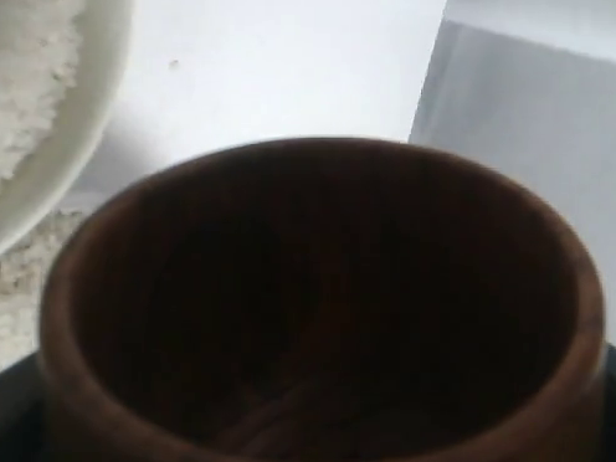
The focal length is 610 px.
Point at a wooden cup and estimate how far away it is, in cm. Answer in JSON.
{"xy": [318, 333], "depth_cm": 12.2}
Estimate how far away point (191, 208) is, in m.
0.106
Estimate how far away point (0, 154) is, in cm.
15.6
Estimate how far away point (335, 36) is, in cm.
36.7
